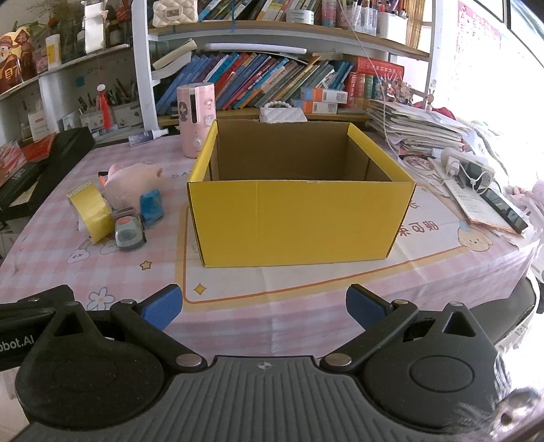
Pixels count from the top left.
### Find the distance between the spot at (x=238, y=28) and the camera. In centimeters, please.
approximately 56.7 cm

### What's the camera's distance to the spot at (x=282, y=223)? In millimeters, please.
approximately 264 mm

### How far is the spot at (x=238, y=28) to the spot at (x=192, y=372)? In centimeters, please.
approximately 79.5 cm

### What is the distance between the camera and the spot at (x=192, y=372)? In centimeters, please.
approximately 5.3 cm

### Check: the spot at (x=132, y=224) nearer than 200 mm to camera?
no

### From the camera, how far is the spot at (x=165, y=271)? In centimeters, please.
approximately 29.4 cm

